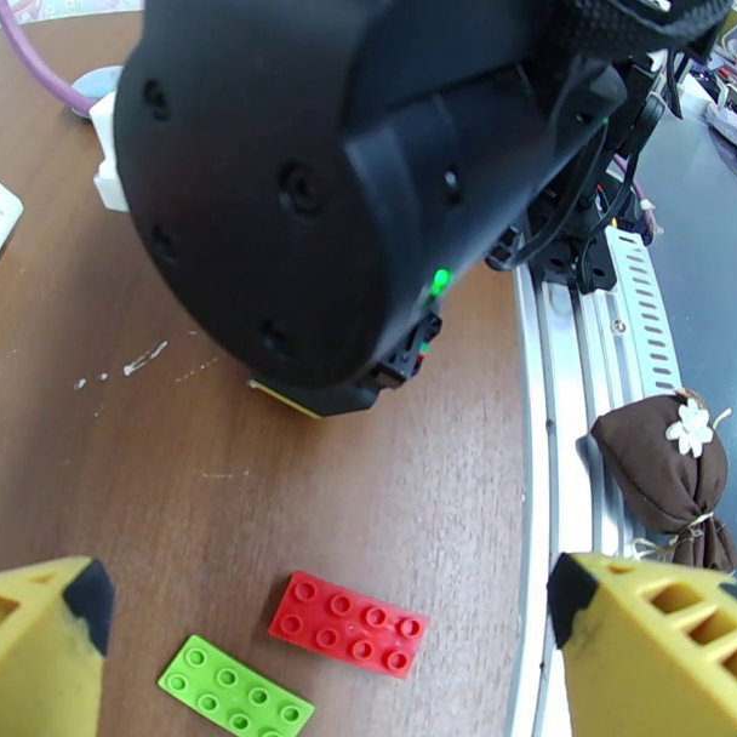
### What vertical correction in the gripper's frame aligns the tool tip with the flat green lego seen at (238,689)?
Go 13.0 cm down.

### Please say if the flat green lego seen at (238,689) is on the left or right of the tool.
Left for the flat green lego seen at (238,689).

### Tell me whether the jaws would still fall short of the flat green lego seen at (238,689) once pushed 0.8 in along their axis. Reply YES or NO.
YES.

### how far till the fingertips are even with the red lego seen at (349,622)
That'd be 6.1 cm.

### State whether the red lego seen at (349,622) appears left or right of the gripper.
Right, I think.

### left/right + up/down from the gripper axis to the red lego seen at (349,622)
It's 1.1 cm right and 10.6 cm down.

